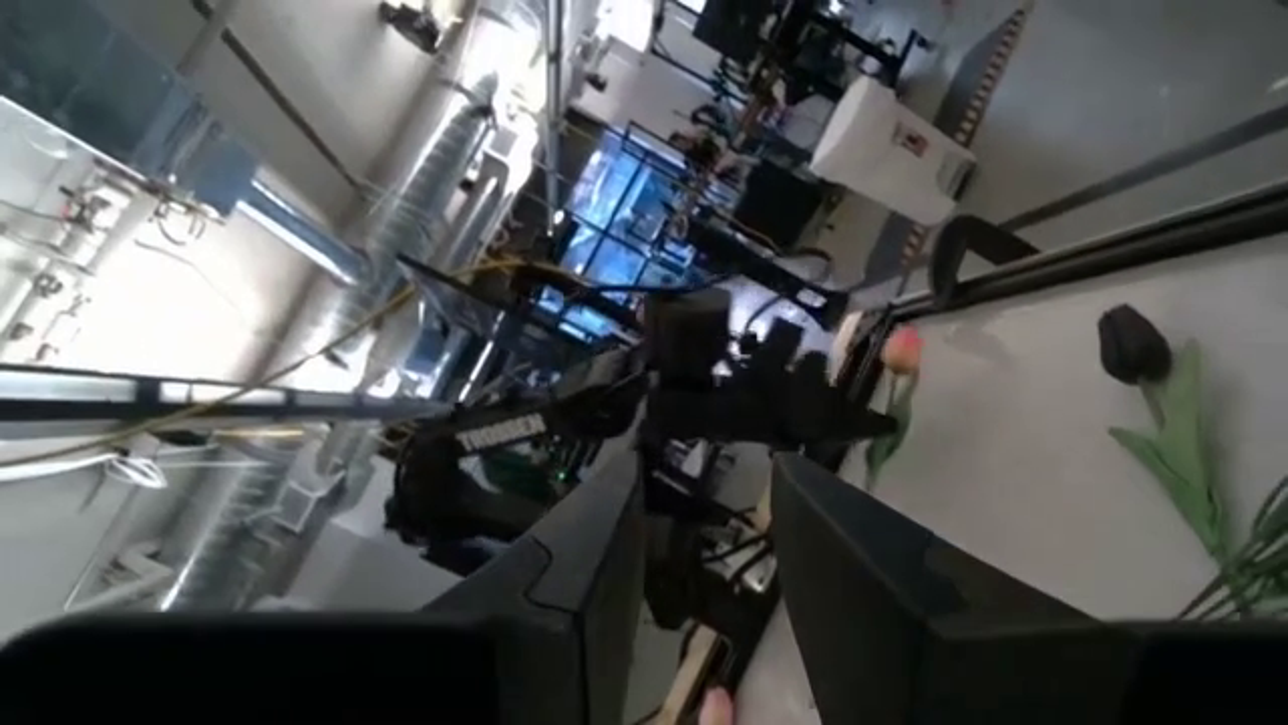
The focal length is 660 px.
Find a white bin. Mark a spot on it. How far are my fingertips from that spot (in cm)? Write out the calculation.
Where the fingertips would meet: pixel (713, 478), depth ≈ 10.9 cm
White bin: pixel (882, 152), depth ≈ 286.5 cm
Forward = object depth - fingertip depth = 286.5 - 10.9 = 275.6 cm
Right of the fingertips ≈ 101.0 cm
Down from the fingertips ≈ -96.4 cm
Distance = sqrt(forward^2 + right^2 + down^2) = sqrt(275.6^2 + 101.0^2 + (-96.4)^2) = 308.9 cm
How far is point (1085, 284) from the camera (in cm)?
47.0
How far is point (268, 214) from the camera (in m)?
3.195
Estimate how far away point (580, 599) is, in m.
0.061
